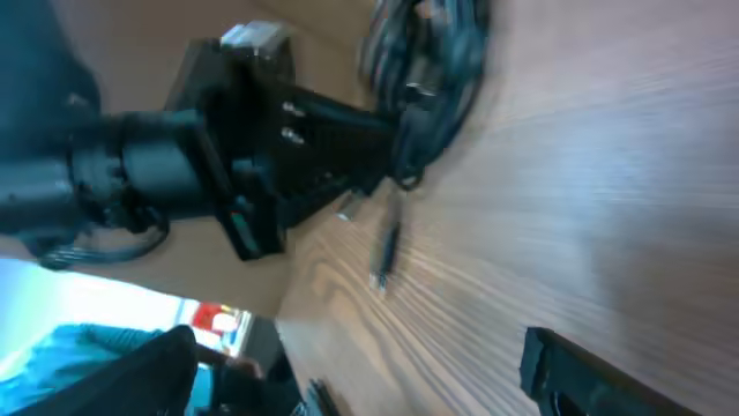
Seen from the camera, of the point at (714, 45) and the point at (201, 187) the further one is the point at (714, 45).
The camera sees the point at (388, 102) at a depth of 18.9 centimetres.
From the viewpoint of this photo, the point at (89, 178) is 15.9 centimetres away.
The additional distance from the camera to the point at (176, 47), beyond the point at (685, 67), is 59.3 centimetres.
